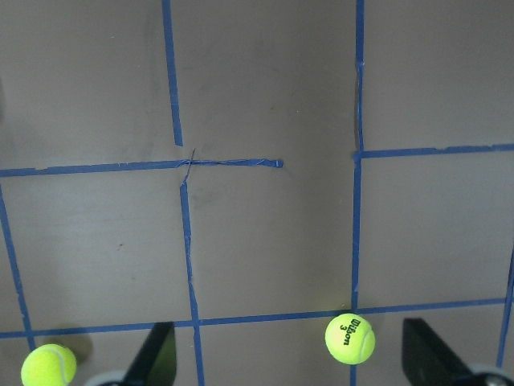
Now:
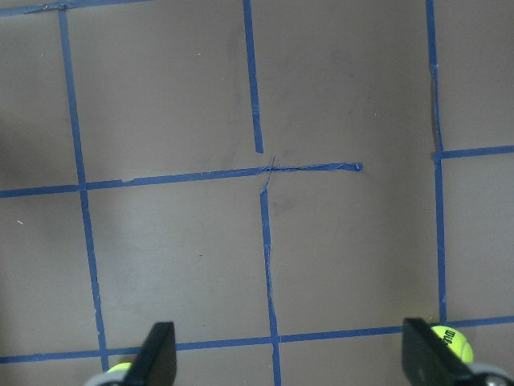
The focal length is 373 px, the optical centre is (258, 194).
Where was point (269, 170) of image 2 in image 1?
[189, 163]
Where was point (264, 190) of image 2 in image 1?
[184, 184]
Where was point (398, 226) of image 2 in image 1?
[316, 221]
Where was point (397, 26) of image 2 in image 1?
[324, 18]
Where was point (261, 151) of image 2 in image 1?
[180, 144]
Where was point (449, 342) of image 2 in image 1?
[353, 331]
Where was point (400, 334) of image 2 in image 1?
[315, 319]
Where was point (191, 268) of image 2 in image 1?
[112, 256]
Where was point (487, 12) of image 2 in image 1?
[418, 8]
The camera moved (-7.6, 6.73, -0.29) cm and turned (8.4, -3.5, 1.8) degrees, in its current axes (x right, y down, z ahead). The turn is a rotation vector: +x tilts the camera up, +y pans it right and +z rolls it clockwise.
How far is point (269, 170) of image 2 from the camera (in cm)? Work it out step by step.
Same point in image 1: (189, 163)
Lens distortion: small
Without the rotation = (189, 163) rotated by (-8.4, 3.5, -1.8) degrees = (212, 220)
Shift in x = 212 − 269 = -57 px
Pixels from centre = 212 − 258 = -46 px
Depth = (focal length × move right − pixels from centre × move ahead) ÷ shift = (373 × (-7.6) − (-46) × (-0.29)) ÷ (-57) = (-2834.8 − 13.34) ÷ (-57) = -2848.14 ÷ (-57) = 50.0 cm
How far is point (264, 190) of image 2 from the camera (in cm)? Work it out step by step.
Same point in image 1: (184, 184)
Lens distortion: small
Without the rotation = (184, 184) rotated by (-8.4, 3.5, -1.8) degrees = (208, 241)
Shift in x = 208 − 264 = -56 px
Pixels from centre = 208 − 258 = -50 px
Depth = (focal length × move right − pixels from centre × move ahead) ÷ shift = (373 × (-7.6) − (-50) × (-0.29)) ÷ (-56) = (-2834.8 − 14.5) ÷ (-56) = -2849.3 ÷ (-56) = 50.9 cm
